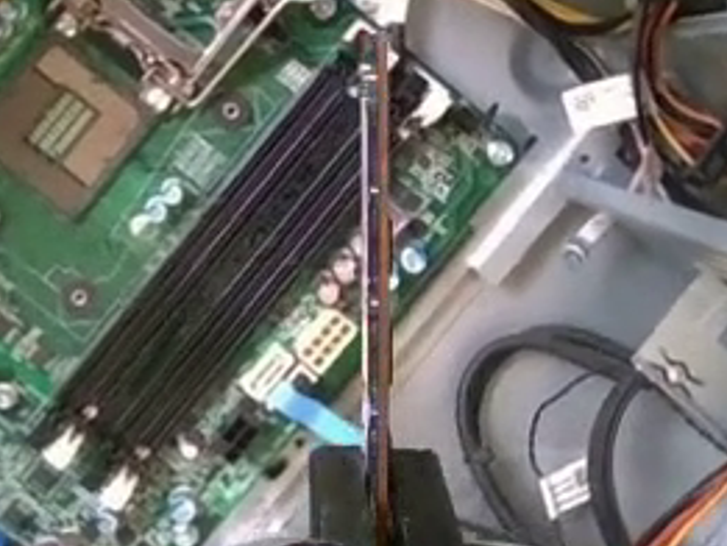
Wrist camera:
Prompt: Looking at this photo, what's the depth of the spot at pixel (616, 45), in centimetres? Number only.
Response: 34.9

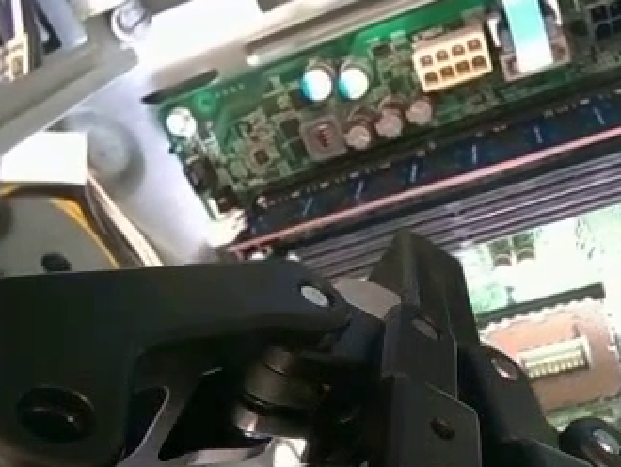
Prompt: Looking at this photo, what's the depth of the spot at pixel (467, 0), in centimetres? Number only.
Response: 19.1

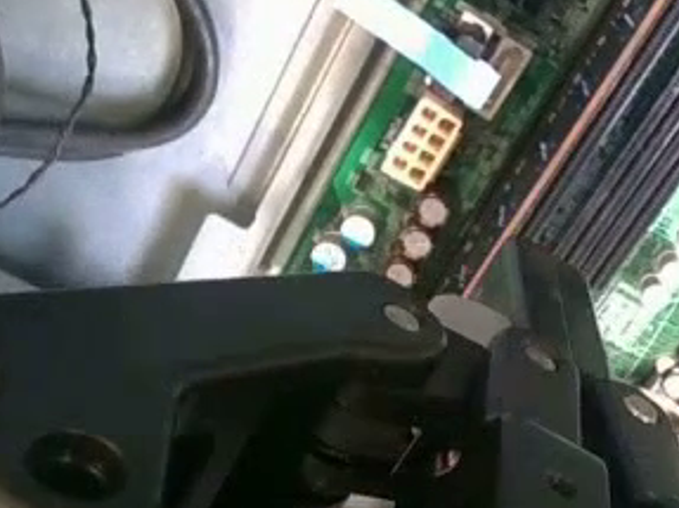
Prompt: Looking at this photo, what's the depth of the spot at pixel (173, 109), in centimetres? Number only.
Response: 22.8

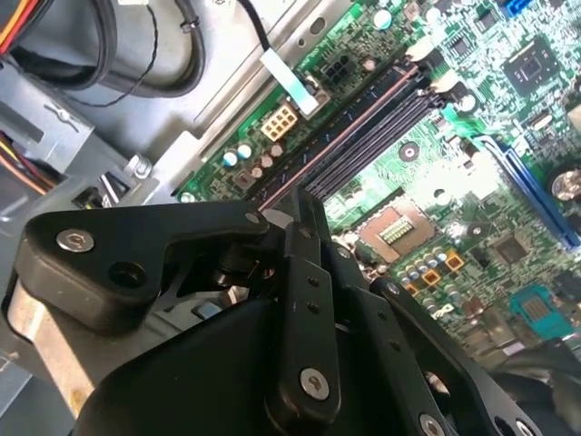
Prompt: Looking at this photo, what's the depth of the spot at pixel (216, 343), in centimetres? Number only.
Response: 7.0

